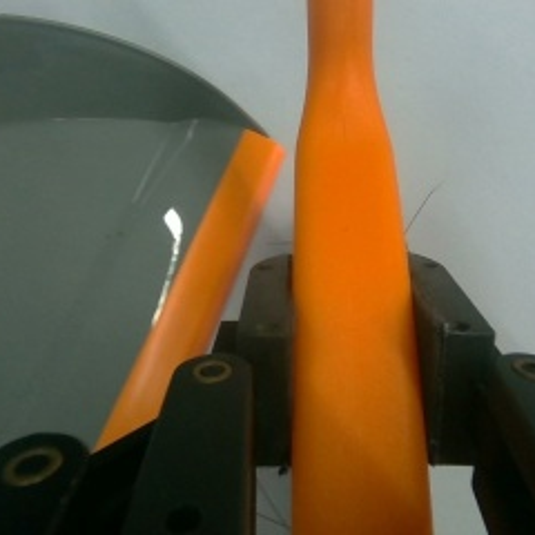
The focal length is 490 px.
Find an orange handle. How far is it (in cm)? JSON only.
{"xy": [357, 451], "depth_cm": 7.5}
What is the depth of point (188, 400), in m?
0.065
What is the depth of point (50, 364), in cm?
14.4
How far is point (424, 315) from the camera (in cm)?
8.3
